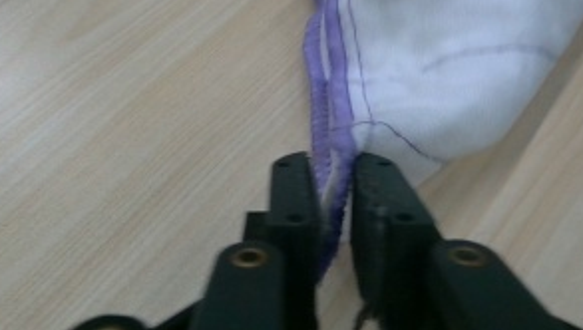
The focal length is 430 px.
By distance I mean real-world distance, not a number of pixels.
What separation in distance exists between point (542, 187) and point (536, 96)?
1.46 inches

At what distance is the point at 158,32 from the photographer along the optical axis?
0.189 m

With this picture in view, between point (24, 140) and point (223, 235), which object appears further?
point (24, 140)

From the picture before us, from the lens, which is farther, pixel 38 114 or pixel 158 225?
pixel 38 114

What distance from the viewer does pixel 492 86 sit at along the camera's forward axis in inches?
4.49

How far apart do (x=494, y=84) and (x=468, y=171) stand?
0.119 ft

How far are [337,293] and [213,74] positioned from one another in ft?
0.323

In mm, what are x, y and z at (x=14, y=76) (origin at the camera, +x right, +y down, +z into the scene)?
(-119, -38, 186)

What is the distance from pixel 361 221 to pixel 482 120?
4.9cm

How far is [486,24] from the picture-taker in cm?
12.8

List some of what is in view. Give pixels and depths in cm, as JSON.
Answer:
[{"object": "cloth", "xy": [450, 38], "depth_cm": 12.8}]

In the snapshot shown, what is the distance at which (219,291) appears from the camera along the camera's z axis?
0.061 m

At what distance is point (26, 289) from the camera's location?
0.450 feet

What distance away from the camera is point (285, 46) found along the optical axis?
0.581 ft

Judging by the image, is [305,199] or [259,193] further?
[259,193]

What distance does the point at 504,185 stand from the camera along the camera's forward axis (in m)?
0.138

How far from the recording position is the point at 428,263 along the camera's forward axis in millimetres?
69

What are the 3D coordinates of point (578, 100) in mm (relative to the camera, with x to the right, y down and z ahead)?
(102, -23, 151)
